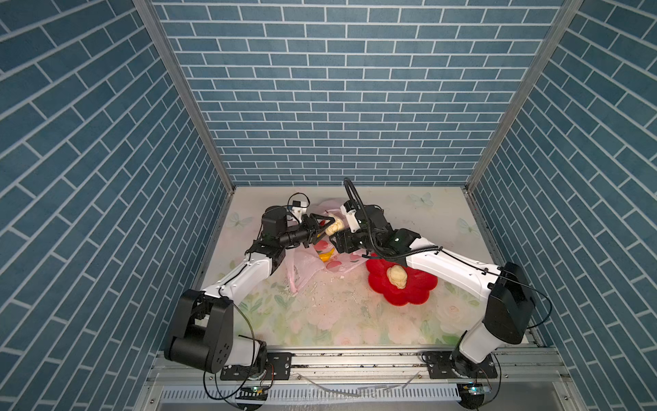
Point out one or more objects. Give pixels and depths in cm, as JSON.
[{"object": "aluminium base rail", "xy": [291, 380], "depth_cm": 73.1}]
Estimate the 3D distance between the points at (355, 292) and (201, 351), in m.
0.56
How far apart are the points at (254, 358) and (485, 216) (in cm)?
109.2
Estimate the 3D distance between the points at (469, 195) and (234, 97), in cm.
114.1
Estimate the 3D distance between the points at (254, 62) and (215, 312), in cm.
78.2
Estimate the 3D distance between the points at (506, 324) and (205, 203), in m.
1.08
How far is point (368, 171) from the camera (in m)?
1.20
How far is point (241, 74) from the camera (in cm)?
86.5
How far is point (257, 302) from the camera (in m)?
0.88
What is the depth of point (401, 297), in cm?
85.4
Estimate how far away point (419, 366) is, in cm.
76.7
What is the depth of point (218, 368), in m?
0.44
